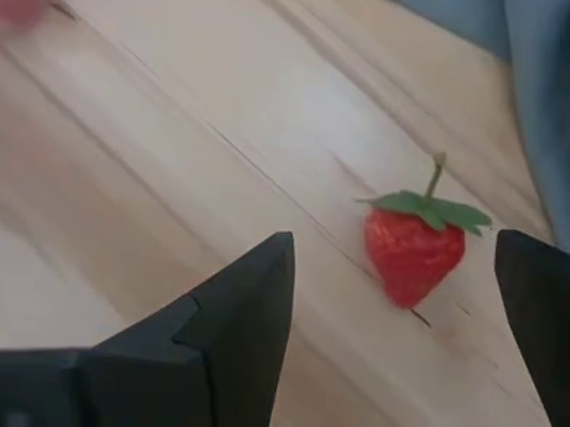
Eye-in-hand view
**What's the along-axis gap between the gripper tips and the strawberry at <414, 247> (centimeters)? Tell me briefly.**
Around 2.7 cm to go.

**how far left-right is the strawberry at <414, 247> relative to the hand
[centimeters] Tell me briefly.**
0.8 cm to the right, more or less.

